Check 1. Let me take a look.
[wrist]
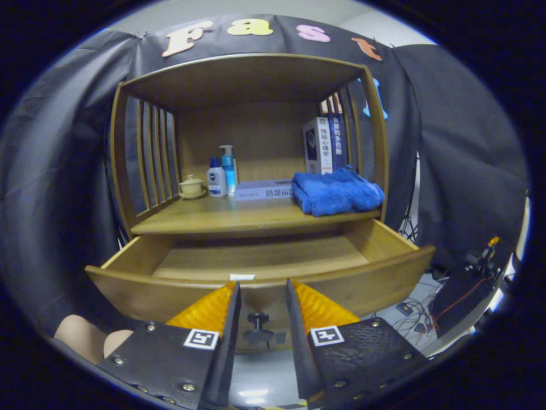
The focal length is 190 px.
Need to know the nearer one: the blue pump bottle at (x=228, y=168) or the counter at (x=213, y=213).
counter
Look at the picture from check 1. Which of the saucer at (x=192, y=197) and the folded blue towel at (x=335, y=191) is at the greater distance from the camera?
saucer
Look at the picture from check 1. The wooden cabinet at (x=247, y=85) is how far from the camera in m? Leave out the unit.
0.425
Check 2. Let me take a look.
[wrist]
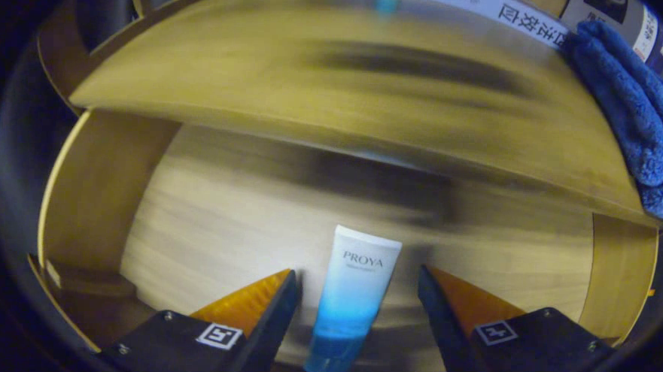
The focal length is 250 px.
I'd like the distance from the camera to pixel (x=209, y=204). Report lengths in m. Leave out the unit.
0.200
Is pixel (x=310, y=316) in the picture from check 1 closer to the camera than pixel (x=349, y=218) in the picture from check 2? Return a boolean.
true
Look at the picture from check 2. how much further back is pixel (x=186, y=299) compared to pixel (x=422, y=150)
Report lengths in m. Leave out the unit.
0.094
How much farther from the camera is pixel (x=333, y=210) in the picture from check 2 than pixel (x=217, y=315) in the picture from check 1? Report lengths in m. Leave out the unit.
0.107
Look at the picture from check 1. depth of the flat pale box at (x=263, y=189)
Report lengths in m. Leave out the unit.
0.505
